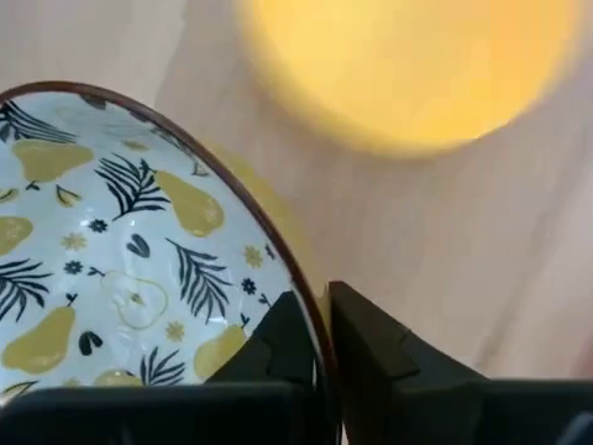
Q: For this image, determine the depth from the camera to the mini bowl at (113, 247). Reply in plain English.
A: Around 134 millimetres.
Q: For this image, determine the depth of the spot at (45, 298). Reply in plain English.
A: Around 131 millimetres.
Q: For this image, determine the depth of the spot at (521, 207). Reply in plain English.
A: Around 197 millimetres.
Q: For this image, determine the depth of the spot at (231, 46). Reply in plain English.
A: Around 183 millimetres.
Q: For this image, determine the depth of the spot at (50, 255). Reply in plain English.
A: Around 130 millimetres.
